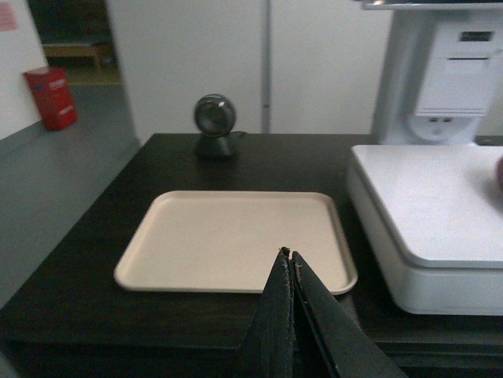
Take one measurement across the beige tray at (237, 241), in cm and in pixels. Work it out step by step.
Actual span ≈ 30.5 cm
Opposite edges: (131, 241), (345, 243)
Apparent span = √((345 - 131)² + (243 - 241)²) = 214 px
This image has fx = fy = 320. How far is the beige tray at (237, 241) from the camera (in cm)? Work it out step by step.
Distance from the camera = focal length · actual span / apparent span = 320 · 30.5 / 214 = 45.6 cm
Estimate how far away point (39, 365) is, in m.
0.357
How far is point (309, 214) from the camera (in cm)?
51.5
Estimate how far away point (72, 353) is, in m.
0.342
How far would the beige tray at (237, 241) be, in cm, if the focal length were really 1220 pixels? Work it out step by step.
Distance from the camera = focal length · actual span / apparent span = 1220 · 30.5 / 214 = 173.9 cm
